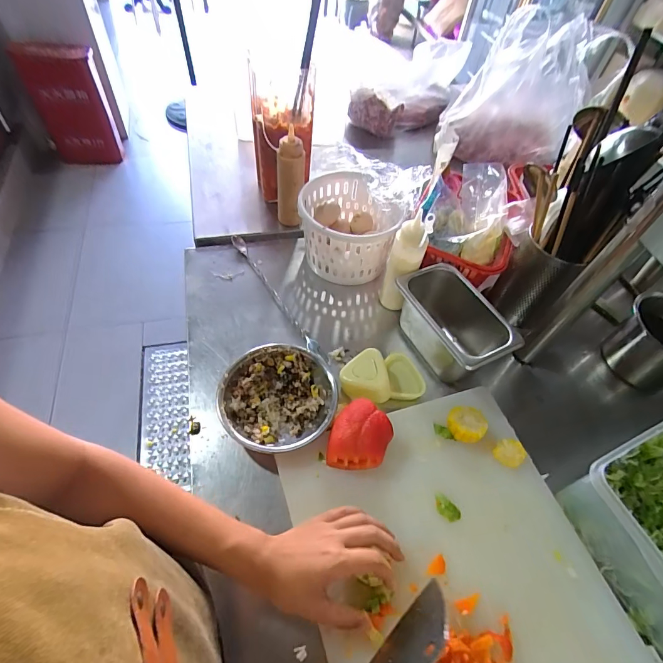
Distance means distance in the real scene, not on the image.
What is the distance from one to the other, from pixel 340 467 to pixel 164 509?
0.20 metres

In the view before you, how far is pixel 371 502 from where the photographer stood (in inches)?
18.33

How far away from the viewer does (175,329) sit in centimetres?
139.7

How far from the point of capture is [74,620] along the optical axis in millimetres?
159

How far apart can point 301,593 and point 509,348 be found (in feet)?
1.22

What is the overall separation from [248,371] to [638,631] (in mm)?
523

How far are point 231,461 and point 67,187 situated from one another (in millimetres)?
1558

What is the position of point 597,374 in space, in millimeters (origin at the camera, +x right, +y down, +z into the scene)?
(448, 72, 659)

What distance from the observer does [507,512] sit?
45.2 centimetres

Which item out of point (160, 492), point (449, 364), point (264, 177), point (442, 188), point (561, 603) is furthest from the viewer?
point (264, 177)

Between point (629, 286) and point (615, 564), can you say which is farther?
point (629, 286)

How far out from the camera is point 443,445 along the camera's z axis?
1.636ft

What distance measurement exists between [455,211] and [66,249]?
1.51 metres

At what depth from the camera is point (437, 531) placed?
1.469ft

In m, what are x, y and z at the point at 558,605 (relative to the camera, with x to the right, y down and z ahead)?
(0.234, 0.284, 0.405)

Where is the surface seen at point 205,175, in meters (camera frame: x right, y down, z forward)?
(-0.250, -0.309, 0.775)

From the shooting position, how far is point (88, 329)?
1421mm

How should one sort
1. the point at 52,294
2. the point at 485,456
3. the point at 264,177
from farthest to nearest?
the point at 52,294 > the point at 264,177 > the point at 485,456

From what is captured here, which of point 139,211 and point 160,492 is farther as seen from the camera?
point 139,211

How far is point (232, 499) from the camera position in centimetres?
47.5

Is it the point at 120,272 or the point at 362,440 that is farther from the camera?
the point at 120,272

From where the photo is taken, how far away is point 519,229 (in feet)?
2.07

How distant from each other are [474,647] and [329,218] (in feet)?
2.01
